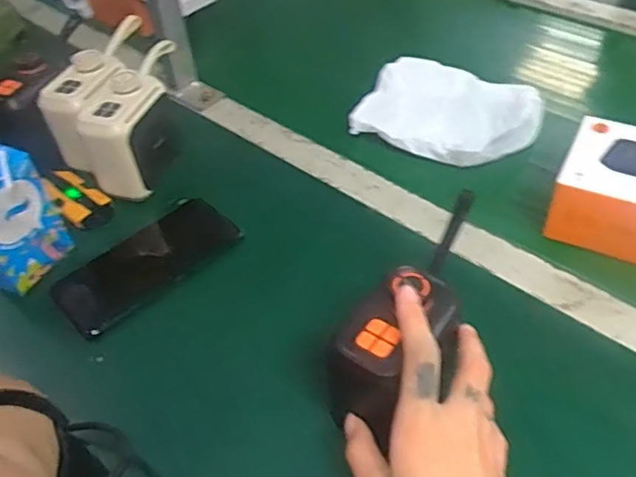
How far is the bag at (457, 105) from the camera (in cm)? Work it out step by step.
Opposite edges: (367, 93), (536, 137)
Real size across the line of sight ≈ 18.1 cm
Size in pixels = √((536 − 367)² + (137 − 93)²) = 175 px
Focal length ≈ 590 px
Depth = focal length × real size ÷ size in pixels = 590 × 18.1 ÷ 175 = 61.0 cm
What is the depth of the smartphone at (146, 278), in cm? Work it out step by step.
Opposite edges: (66, 317), (225, 216)
Real size across the line of sight ≈ 16.2 cm
Size in pixels = √((225 − 66)² + (317 − 216)²) = 188 px
Depth = focal length × real size ÷ size in pixels = 590 × 16.2 ÷ 188 = 50.8 cm
